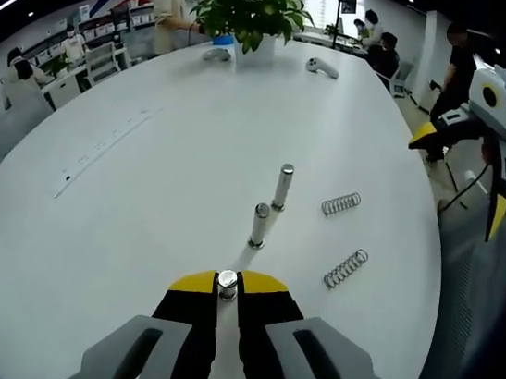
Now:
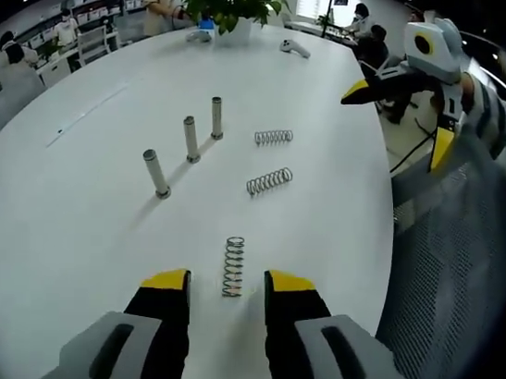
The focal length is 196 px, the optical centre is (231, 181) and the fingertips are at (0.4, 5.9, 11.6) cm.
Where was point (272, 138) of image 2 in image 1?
[341, 206]
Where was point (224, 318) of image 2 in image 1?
out of view
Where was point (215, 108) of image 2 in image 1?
[284, 178]
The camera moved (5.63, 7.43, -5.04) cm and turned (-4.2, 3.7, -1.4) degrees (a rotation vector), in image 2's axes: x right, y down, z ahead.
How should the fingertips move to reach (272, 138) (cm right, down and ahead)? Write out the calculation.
Match in image 1: (341, 206)
Lens distortion: too large to triangulate
Estimated depth ≈ 25.7 cm
Right of the camera ≈ 5.5 cm
Down from the camera ≈ -5.9 cm
Offset = (right, down, depth) - fingertips = (5.5, -5.9, 25.7) - (0.4, 5.9, 11.6) = (5.1, -11.8, 14.1) cm
Is that point where the fingertips would close? no
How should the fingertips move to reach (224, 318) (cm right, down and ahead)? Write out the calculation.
Match in image 1: out of view, so can't triangulate
Estimated depth ≈ 13.0 cm
Right of the camera ≈ -0.6 cm
Down from the camera ≈ 11.1 cm
Offset = (right, down, depth) - fingertips = (-0.6, 11.1, 13.0) - (0.4, 5.9, 11.6) = (-1.0, 5.2, 1.4) cm
Is that point where the fingertips would close? no
